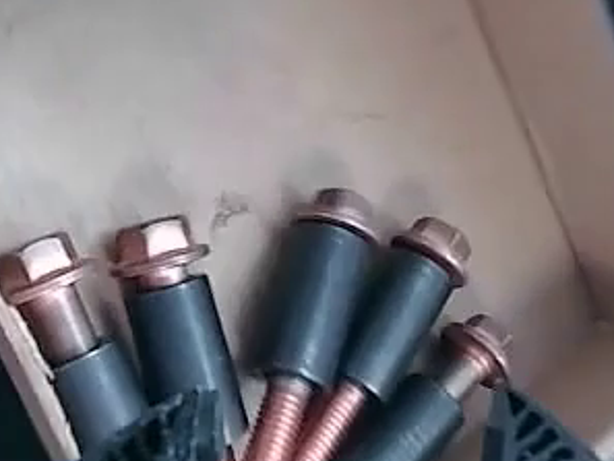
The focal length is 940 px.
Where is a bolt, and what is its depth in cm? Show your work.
Pixel: (38, 275)
Edge pixels: (28, 244), (85, 350)
Size in pixels = sqrt((85 - 28)^2 + (350 - 244)^2) = 120 px
Actual size: about 2.3 cm
Distance = focal length * actual size / size in pixels = 940 * 2.3 / 120 = 18.0 cm
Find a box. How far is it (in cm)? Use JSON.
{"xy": [211, 17], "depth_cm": 21.4}
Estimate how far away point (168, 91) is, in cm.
20.9
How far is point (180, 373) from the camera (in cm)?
18.9
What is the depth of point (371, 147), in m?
0.233
